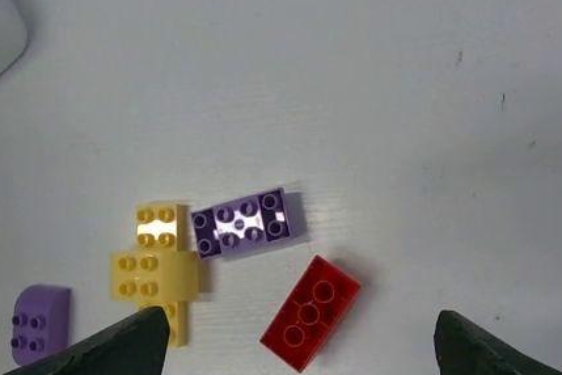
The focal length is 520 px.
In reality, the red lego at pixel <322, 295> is 1.3 inches wide.
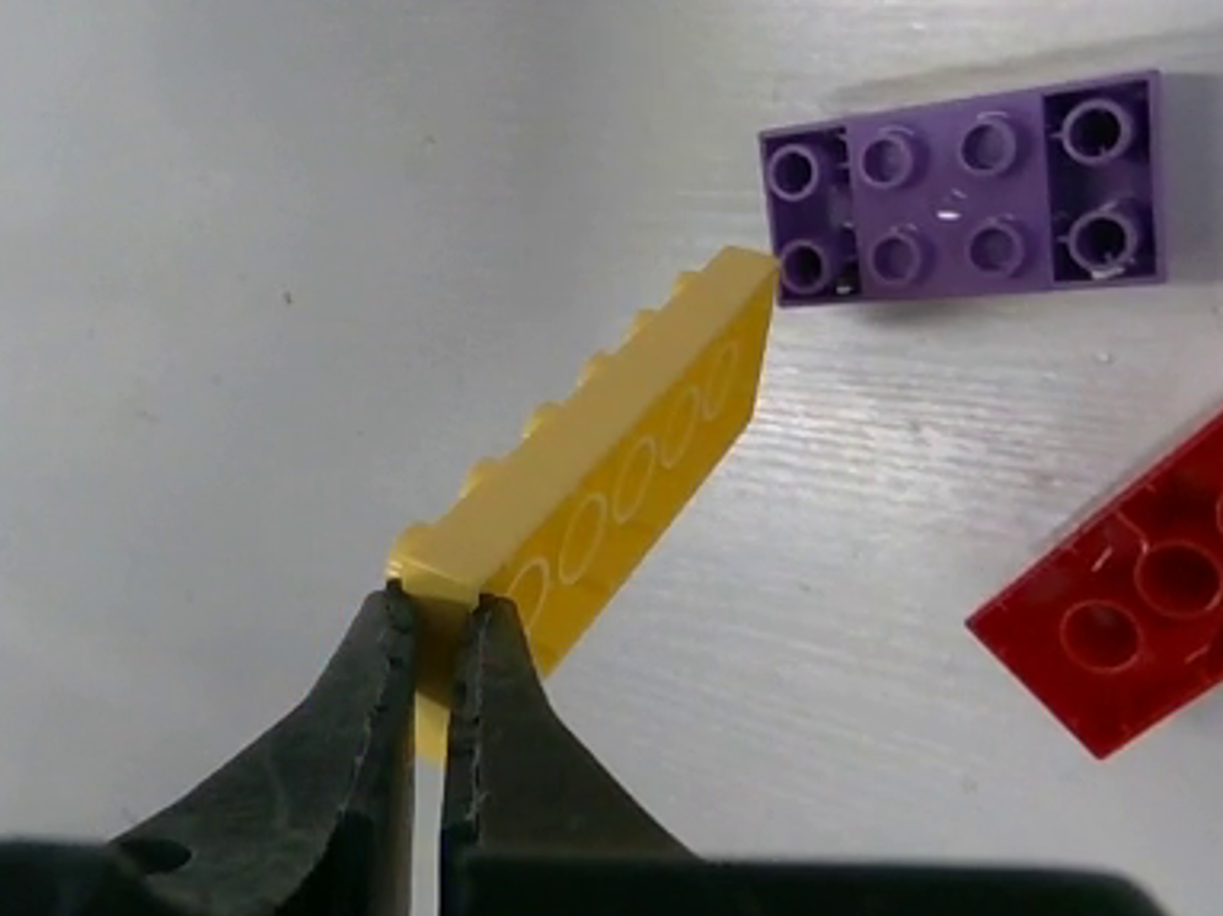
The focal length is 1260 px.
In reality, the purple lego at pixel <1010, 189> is 1.2 inches wide.
